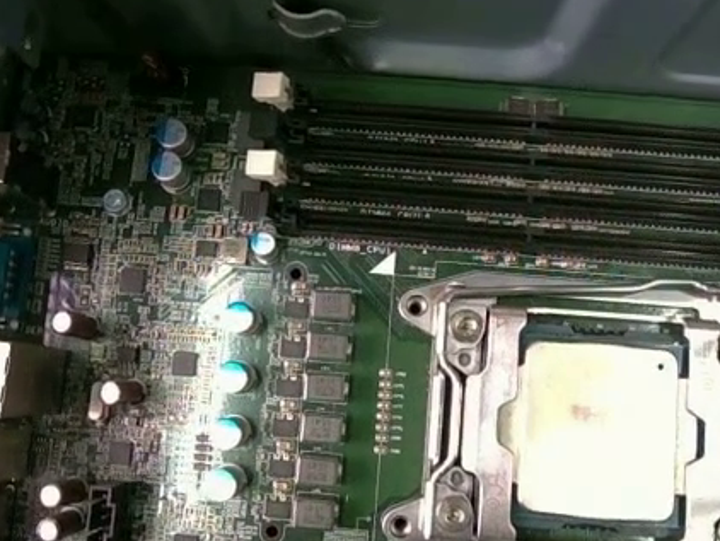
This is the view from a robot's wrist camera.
**So how far away from us is the cpu cover seen at x=470, y=432 in this picture, in millimetres?**
165

**Please estimate how far the point at x=232, y=299 lies from the cpu cover seen at x=470, y=432. Give it in millimetres.**
70

**How far is the point at x=169, y=123 away from the point at x=667, y=319, in millimetres?**
138

**what's the real distance the point at x=265, y=212 to the point at x=656, y=301
Give it in millimetres.**
102

**Tell me how far it is between the point at x=488, y=181 and the point at x=669, y=14. Give it in millimetres.**
57

**How far away from the viewer does the point at x=667, y=319 sit, in millimetres?**
169

**Give me the range from the camera to the point at x=488, y=181. Give it in millimetres.**
180

